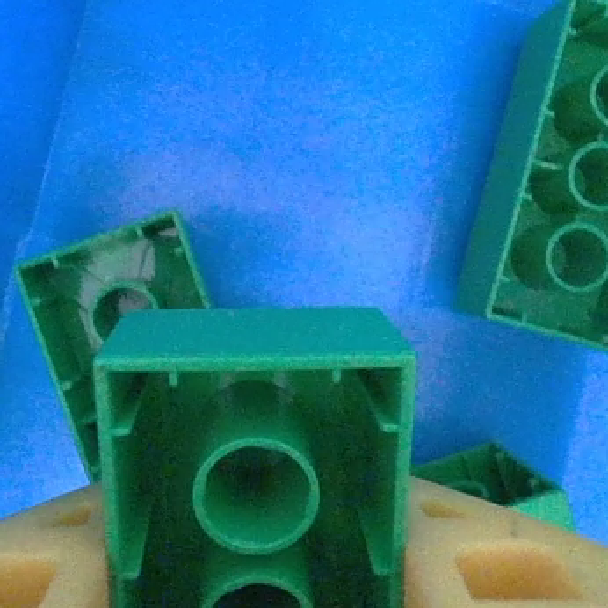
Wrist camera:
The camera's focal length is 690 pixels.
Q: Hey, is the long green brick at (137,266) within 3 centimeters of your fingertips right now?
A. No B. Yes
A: A.
